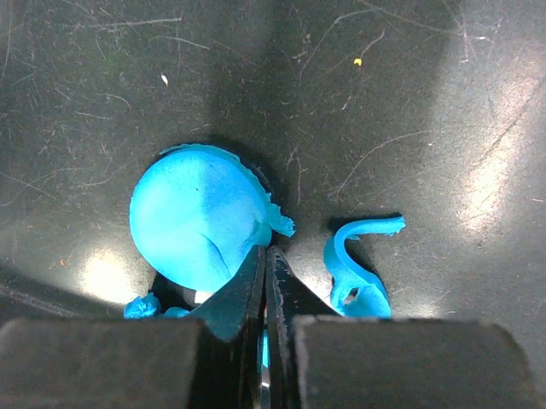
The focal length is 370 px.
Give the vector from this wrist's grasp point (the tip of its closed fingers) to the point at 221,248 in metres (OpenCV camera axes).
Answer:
(-0.018, -0.002, 0.001)

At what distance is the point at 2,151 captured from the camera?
0.154 m

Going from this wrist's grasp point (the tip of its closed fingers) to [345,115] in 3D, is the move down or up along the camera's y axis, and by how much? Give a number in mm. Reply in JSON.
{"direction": "up", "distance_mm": 50}

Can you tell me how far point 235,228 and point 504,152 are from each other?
0.097 m

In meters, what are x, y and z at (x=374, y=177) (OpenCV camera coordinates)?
(0.036, -0.010, 0.133)

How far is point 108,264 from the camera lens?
0.565 feet

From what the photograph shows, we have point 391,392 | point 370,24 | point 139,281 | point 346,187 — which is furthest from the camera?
point 139,281

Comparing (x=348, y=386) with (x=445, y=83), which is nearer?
(x=348, y=386)

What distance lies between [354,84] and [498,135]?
50mm

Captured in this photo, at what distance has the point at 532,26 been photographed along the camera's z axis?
10.6cm

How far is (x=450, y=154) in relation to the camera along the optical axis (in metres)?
0.125

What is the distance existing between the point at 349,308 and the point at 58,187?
134 millimetres

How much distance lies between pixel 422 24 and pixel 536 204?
0.073 metres

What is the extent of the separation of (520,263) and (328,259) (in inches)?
2.81

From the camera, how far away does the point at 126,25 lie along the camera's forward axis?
12.4 centimetres

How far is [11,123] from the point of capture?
0.147m

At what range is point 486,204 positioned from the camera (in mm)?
130

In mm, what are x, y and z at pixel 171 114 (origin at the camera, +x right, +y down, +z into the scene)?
(-37, -33, 135)

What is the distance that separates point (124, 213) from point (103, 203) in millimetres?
10

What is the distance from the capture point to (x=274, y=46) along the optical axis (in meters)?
0.119

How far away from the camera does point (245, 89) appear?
12.7 cm

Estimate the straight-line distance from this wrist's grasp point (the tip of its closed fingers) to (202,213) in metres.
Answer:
0.030

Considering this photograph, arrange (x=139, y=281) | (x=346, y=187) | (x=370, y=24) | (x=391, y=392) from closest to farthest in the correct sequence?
(x=391, y=392) → (x=370, y=24) → (x=346, y=187) → (x=139, y=281)

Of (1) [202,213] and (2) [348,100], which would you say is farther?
(1) [202,213]

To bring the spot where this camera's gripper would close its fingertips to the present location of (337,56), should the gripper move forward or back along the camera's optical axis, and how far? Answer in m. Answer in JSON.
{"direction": "back", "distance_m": 0.031}

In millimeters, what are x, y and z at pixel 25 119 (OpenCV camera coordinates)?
(-99, -34, 145)
